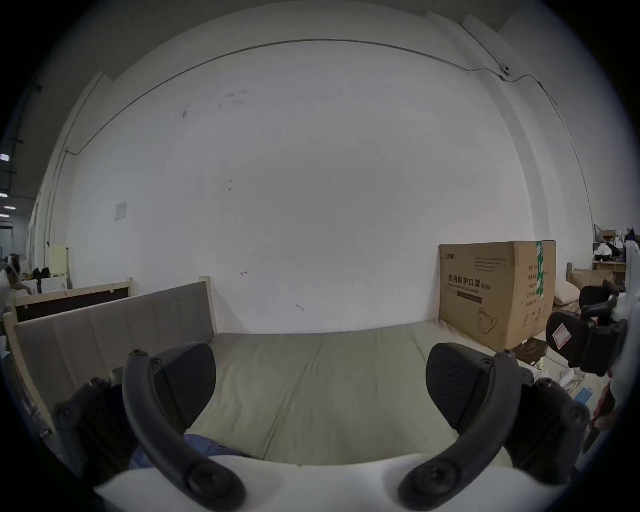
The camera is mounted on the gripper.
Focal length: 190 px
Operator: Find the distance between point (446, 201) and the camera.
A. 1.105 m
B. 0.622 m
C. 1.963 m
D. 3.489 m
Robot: A.
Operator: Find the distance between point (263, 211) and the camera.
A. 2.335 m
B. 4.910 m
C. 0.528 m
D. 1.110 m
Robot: D.
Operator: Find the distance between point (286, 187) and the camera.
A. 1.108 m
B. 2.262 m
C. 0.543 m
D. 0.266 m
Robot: A.
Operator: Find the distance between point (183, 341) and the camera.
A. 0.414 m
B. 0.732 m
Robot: B.
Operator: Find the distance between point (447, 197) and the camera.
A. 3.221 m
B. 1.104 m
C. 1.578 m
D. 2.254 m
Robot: B.
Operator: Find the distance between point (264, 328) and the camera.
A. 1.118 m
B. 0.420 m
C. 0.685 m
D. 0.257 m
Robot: A.
